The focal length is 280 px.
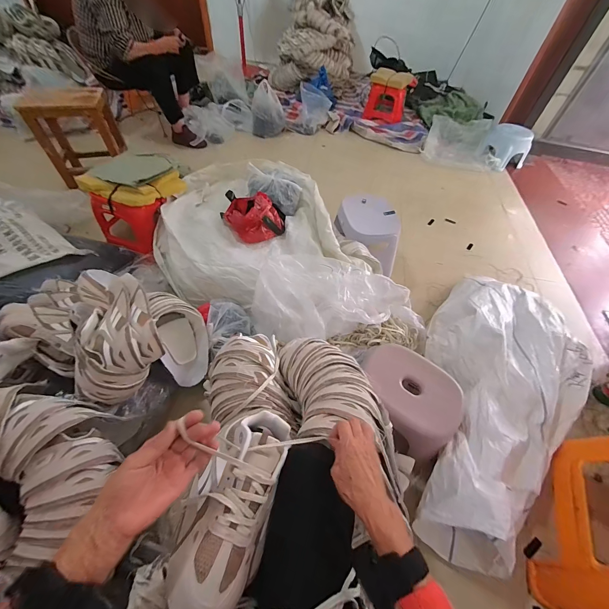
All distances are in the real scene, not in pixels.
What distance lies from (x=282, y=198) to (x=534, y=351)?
1.05 meters

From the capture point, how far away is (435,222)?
152.4 cm

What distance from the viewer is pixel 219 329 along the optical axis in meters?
0.92

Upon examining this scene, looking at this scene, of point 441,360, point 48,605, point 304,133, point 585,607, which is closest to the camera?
point 48,605

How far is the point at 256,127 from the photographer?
2.06 m

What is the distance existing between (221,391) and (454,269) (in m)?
1.16

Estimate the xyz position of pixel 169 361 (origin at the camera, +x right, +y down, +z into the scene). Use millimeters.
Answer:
(-407, 172, 836)

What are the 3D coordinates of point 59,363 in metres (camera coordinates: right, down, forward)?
(-0.639, 0.155, 0.726)

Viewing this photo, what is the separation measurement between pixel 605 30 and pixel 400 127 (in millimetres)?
1155

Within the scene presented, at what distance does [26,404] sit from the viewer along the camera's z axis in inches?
21.91

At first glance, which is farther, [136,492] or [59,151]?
[59,151]

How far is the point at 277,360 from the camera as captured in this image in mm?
687

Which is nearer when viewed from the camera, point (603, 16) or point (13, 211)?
point (13, 211)

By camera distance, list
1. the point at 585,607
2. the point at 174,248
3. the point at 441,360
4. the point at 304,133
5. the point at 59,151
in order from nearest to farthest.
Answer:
the point at 585,607 → the point at 441,360 → the point at 174,248 → the point at 59,151 → the point at 304,133

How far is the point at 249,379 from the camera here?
606 mm

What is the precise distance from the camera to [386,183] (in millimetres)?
2026

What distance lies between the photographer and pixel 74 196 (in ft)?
4.25

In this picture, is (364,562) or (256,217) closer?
(364,562)

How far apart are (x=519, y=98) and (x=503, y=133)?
413 millimetres

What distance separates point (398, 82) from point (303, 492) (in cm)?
271.7

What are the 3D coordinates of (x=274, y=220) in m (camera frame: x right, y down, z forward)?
(-0.119, -0.332, 1.105)

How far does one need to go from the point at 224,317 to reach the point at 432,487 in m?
0.76

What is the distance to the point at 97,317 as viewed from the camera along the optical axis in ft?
2.20
